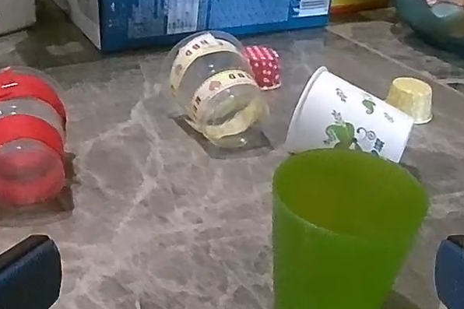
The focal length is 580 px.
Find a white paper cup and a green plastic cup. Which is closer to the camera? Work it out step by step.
White paper cup: pixel (335, 115), depth ≈ 40.4 cm
Green plastic cup: pixel (348, 214), depth ≈ 29.1 cm
Compare the depths: 29.1 < 40.4
Closer to the camera: green plastic cup
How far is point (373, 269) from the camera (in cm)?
24.9
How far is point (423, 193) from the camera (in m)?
0.270
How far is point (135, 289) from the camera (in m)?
0.306
